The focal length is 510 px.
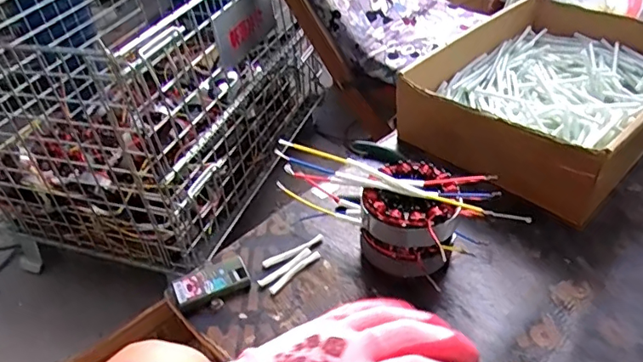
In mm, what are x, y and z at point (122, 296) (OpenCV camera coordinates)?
(-470, 274, 1209)

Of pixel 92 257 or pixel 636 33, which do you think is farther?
pixel 92 257

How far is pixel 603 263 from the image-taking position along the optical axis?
18.65 inches

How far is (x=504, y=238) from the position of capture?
0.508 meters

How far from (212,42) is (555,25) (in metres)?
0.623

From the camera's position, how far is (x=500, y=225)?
0.519 metres

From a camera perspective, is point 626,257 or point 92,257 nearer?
point 626,257

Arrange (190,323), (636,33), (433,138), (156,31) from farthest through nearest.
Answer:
(156,31) → (636,33) → (433,138) → (190,323)

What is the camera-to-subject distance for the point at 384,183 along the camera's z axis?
45.9 cm

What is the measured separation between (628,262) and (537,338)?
0.131m

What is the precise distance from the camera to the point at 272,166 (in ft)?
4.351

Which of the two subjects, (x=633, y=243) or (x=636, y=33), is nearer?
(x=633, y=243)

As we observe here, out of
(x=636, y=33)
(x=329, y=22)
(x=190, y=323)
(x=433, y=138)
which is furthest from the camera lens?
(x=329, y=22)

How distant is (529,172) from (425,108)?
0.133m

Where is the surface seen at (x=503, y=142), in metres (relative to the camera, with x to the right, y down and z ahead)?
(0.185, -0.039, 0.520)

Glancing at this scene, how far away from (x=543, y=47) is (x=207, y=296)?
0.557m

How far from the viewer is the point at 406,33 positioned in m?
1.211

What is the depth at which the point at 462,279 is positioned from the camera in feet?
1.540

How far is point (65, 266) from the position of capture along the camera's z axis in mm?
1251

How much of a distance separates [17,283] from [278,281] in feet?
3.616

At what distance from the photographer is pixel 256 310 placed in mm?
459

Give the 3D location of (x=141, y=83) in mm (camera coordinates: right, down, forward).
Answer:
(-295, -160, 841)

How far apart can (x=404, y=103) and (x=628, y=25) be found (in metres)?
0.340
